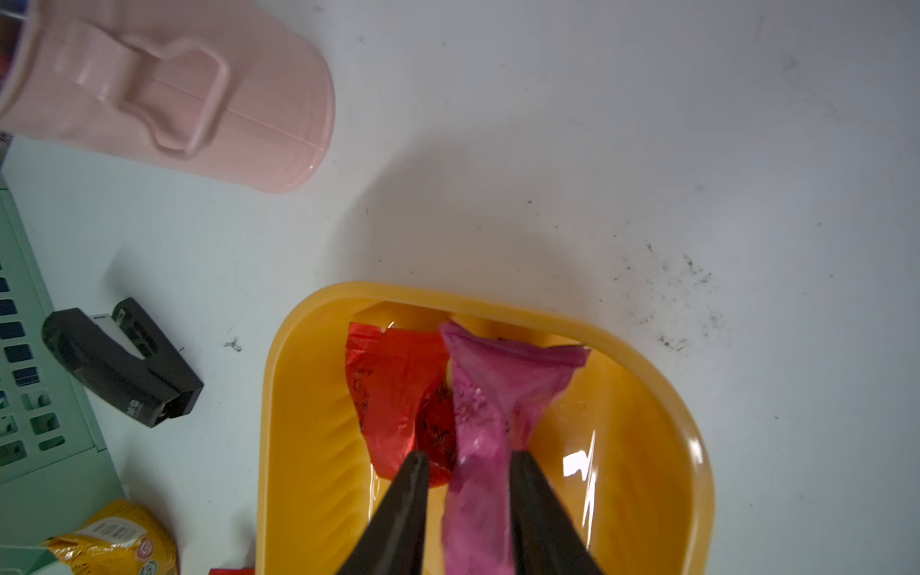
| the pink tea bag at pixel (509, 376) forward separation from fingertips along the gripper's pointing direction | 2.1 cm |
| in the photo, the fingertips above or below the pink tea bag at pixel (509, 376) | below |
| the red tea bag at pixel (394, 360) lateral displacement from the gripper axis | 2.8 cm left |
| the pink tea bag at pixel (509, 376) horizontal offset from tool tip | 1.5 cm right |
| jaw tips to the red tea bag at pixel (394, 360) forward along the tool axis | 4.3 cm |
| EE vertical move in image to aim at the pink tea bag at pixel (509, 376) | up |
